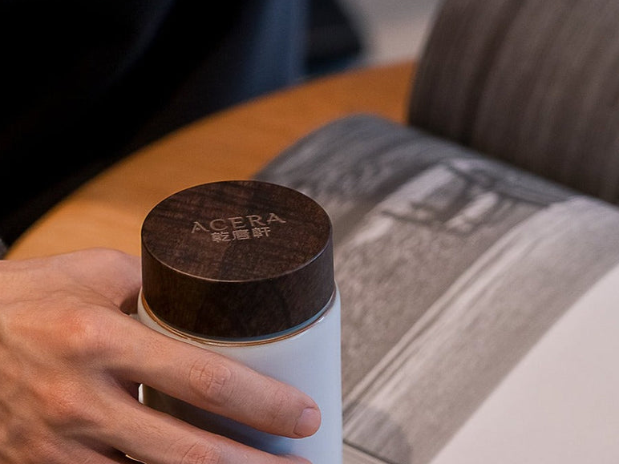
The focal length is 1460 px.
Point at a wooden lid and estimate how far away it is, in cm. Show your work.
Pixel: (236, 259)
Edge pixels: (143, 262), (331, 255)
Size in pixels = sqrt((331 - 143)^2 + (262 - 255)^2) = 188 px
True size: about 6.8 cm
Depth = focal length * true size / size in pixels = 1460 * 6.8 / 188 = 52.8 cm
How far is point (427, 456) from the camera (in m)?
0.630
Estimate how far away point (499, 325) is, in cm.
66.7
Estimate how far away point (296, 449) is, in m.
0.553
